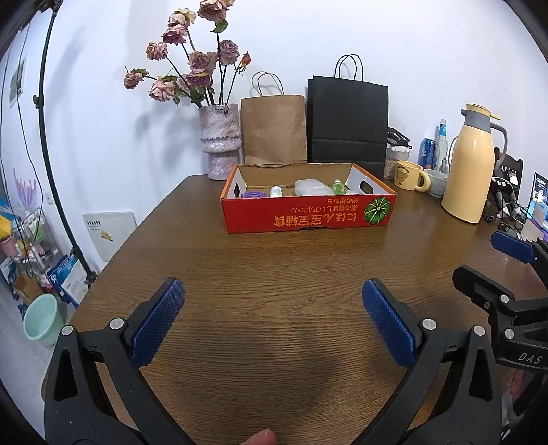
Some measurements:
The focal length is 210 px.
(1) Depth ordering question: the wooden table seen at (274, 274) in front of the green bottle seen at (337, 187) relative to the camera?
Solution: yep
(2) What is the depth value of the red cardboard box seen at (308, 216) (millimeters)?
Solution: around 365 millimeters
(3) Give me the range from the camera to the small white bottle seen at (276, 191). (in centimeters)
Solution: around 47.9 centimeters
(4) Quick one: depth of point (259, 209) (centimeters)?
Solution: around 35.4 centimeters
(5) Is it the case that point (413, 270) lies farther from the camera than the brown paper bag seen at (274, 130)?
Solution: nope
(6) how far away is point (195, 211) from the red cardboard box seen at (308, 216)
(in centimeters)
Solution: around 26.0 centimeters
